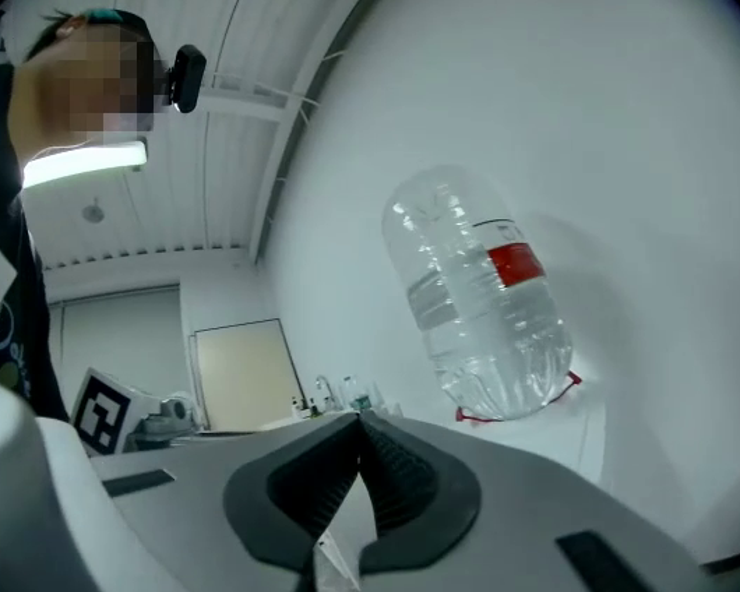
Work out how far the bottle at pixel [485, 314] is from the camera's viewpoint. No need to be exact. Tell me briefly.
I'd estimate 1 foot.
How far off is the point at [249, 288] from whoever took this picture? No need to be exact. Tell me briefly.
8 feet.
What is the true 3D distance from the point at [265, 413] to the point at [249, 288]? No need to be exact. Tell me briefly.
Around 5 feet, point to point.
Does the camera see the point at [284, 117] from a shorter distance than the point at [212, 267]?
Yep
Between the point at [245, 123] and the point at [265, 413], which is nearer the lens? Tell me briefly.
The point at [245, 123] is closest.
